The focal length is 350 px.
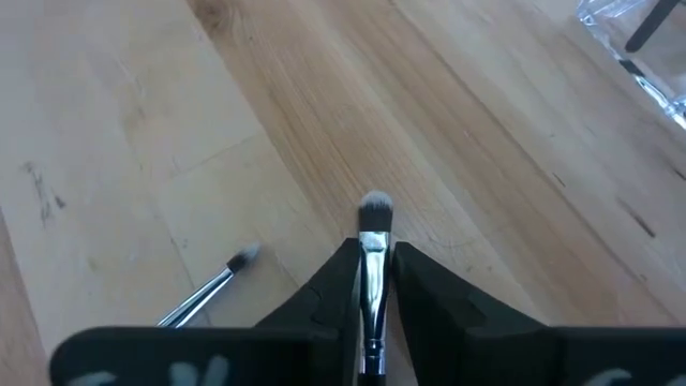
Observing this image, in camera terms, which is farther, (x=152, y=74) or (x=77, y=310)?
(x=152, y=74)

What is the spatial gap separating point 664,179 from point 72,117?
0.601 feet

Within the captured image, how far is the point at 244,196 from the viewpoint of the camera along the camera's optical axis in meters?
0.099

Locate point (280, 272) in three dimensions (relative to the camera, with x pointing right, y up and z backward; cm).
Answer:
(-1.7, -2.1, -9.4)

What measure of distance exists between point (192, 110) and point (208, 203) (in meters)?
0.030

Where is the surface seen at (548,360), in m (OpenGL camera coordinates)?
(0.023, -0.019, -0.039)

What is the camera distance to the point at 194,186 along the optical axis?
99 millimetres

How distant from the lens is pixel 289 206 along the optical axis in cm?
9.9

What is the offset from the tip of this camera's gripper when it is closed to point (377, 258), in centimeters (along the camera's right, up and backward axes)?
(-0.1, 0.1, 1.3)

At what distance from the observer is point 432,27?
4.76 inches

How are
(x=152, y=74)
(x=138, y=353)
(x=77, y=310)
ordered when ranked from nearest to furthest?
(x=138, y=353) < (x=77, y=310) < (x=152, y=74)

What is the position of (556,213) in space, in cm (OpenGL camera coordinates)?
(6.3, -0.6, -10.3)

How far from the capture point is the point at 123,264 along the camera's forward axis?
0.092 meters

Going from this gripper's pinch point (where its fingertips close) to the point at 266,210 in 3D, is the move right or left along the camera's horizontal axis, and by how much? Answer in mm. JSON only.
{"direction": "left", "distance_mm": 32}

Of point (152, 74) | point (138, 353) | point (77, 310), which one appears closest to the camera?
point (138, 353)

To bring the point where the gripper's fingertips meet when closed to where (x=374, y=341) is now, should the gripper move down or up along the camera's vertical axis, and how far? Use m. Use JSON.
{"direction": "down", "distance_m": 0.019}

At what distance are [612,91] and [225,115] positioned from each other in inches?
5.06

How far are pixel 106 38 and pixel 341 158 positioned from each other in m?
0.087

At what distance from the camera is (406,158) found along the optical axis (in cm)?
10.6

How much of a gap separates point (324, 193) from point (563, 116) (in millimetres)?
82

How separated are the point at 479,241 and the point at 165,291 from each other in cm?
8.7

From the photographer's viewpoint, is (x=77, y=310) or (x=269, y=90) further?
(x=269, y=90)

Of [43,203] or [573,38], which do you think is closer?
[43,203]

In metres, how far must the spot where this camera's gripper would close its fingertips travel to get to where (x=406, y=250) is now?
0.015

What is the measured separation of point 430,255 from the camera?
0.097 meters

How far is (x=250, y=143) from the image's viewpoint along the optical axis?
0.342ft

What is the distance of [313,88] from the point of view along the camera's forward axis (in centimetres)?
11.1
